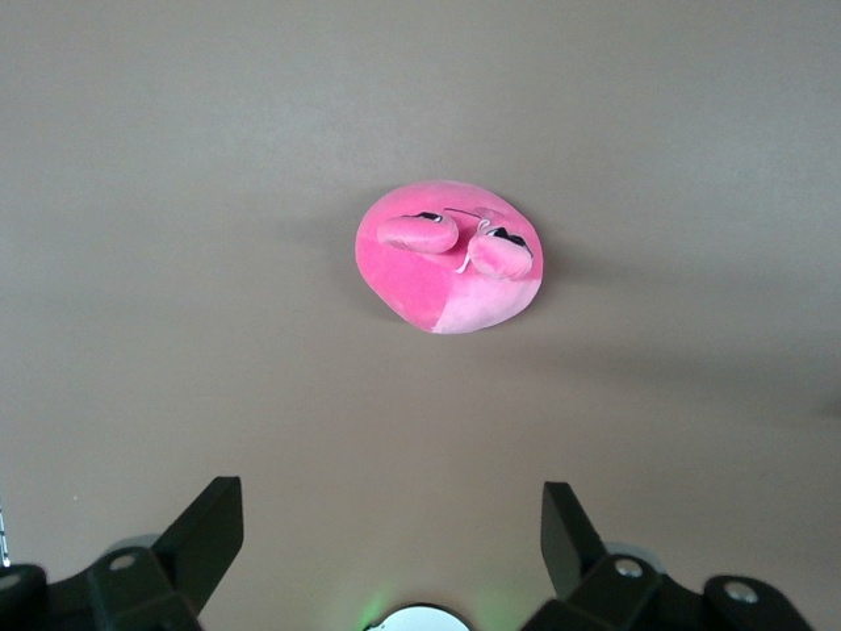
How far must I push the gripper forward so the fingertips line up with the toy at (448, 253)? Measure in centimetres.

26.7 cm in the pointing direction.

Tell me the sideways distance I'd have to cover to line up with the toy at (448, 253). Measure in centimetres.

Something like 3.0 cm to the right.

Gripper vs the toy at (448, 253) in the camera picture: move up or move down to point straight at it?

That's a move up.

